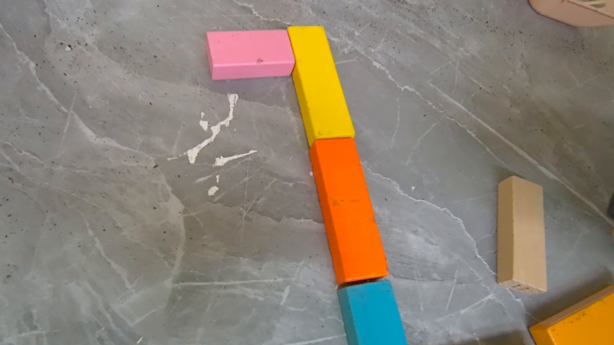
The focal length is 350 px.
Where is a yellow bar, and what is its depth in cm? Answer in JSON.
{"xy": [320, 80], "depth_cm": 24.9}
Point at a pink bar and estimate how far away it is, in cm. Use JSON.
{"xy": [250, 53], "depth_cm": 24.5}
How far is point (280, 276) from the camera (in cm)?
21.0
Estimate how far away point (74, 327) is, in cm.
18.1
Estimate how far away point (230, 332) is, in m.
0.194
